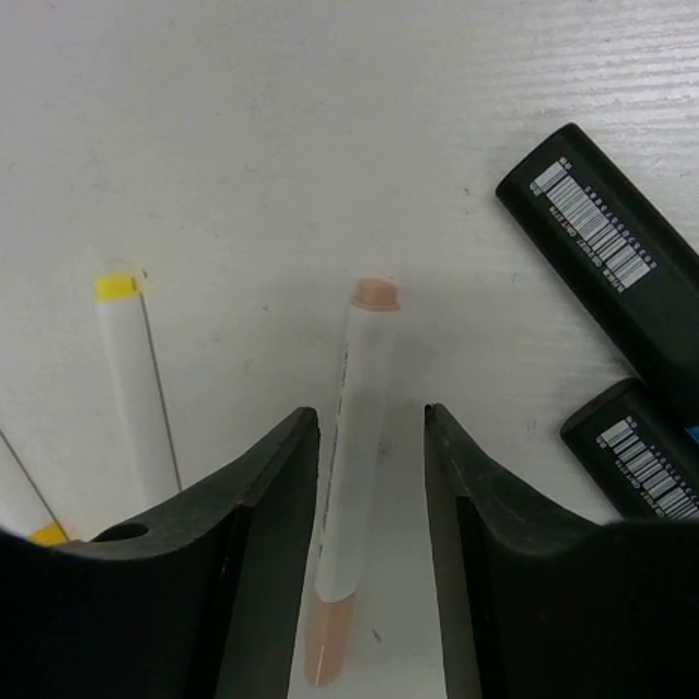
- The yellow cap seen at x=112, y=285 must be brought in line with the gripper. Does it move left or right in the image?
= right
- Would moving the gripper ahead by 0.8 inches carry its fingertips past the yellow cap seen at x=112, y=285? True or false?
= False
